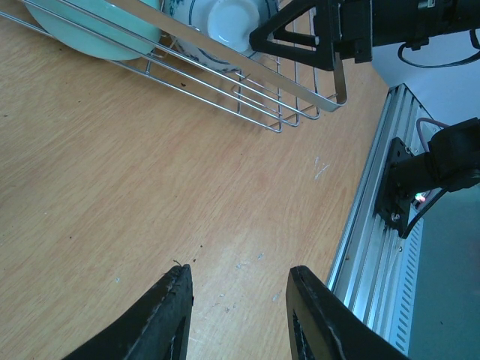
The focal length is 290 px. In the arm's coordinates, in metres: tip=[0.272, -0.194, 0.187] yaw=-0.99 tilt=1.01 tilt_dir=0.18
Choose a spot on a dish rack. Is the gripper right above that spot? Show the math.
Dish rack: at (268, 79)
Going straight down, the gripper lands at: (120, 300)
Error right in the image ≈ 0.073 m
Error up in the image ≈ 0.182 m
Image right, in the arm's axes = (cos(yaw), sin(yaw)) = (cos(-0.99), sin(-0.99)) = (0.549, -0.836)
Image up, in the arm's axes = (-sin(yaw), cos(yaw)) = (0.836, 0.549)
Move = error right × image right + error up × image up = 0.073 × (0.549, -0.836) + 0.182 × (0.836, 0.549) = (0.192, 0.039) m
Goal = tip + move = (0.272, -0.194) + (0.192, 0.039) = (0.464, -0.155) m
Length of the move = √(0.192² + 0.039²) = 0.196 m
Lined up (within 0.02 m)? 0.196 ≥ 0.02, so no
